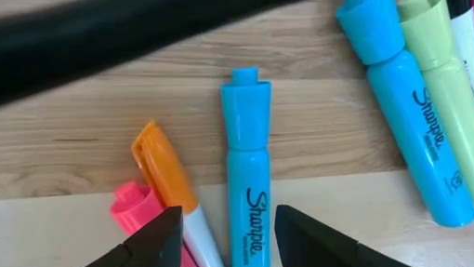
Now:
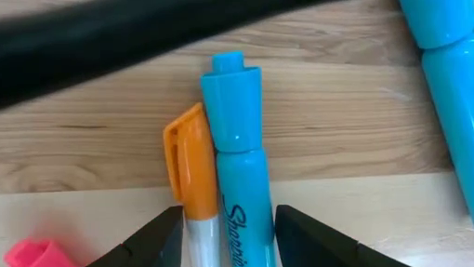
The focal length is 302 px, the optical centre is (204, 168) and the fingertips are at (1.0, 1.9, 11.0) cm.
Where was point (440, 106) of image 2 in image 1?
[387, 112]
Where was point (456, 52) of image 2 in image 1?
[393, 67]
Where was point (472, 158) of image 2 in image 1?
[418, 157]
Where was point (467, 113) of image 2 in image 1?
[409, 117]
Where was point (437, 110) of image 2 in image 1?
[385, 115]
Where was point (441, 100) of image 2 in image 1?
[387, 107]
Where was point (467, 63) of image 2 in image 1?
[403, 76]
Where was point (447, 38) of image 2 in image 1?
[384, 55]
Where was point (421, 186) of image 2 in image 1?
[381, 183]
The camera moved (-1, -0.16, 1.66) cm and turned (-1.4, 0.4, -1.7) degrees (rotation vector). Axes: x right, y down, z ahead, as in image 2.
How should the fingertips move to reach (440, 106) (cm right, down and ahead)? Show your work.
Same point in image 1: (387, 112)
Lens distortion: small
Without the rotation = (387, 112) rotated by (1.4, -0.4, 1.7) degrees = (387, 110)
Parallax in x = 387 - 440 = -53 px
Pixels from centre = 387 - 204 = 183 px
Depth = (focal length × move right - pixels from centre × move ahead) / parallax = (302 × (-1) - 183 × 1.66) / (-53) = (-302 - 303.78) / (-53) = -605.78 / (-53) = 11.4 cm
Right of the camera = (x - centre x) × depth / focal length = (440 - 204) × 11.4 / 302 = 8.9 cm
Down from the camera = (y - centre y) × depth / focal length = (106 - 168) × 11.4 / 302 = -2.3 cm
From the fingertips = (right, down, depth) - fingertips = (8.9, -2.3, 11.4) - (1.0, 1.9, 11.0) = (7.9, -4.2, 0.4) cm
Between the fingers? no
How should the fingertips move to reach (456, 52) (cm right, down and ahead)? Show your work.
Same point in image 1: (393, 67)
Lens distortion: small
Without the rotation = (393, 67) rotated by (1.4, -0.4, 1.7) degrees = (395, 65)
Parallax in x = 395 - 456 = -61 px
Pixels from centre = 395 - 204 = 191 px
Depth = (focal length × move right - pixels from centre × move ahead) / parallax = (302 × (-1) - 191 × 1.66) / (-61) = (-302 - 317.06) / (-61) = -619.06 / (-61) = 10.1 cm
Right of the camera ≈ 8.6 cm
Down from the camera ≈ -3.9 cm
From the fingertips = (right, down, depth) - fingertips = (8.6, -3.9, 10.1) - (1.0, 1.9, 11.0) = (7.6, -5.8, -0.9) cm
Between the fingers? no
